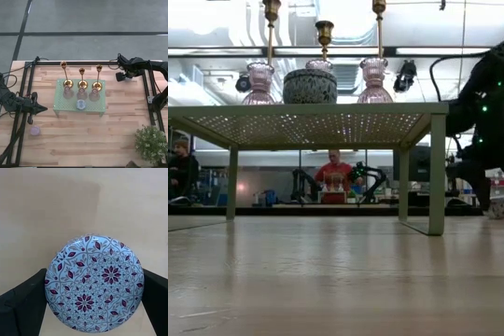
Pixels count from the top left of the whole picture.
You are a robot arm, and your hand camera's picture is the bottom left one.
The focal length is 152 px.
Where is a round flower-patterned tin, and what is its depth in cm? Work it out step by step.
Position in the image: (94, 288)
Endpoints: (45, 284), (143, 284)
Apparent size = 143 - 45 = 98 px
True size ≈ 6.0 cm
Depth = focal length × true size / apparent size = 152 × 6.0 / 98 = 9.3 cm
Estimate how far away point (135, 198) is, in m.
0.12
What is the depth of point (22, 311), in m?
0.07
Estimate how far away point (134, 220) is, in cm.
12.5
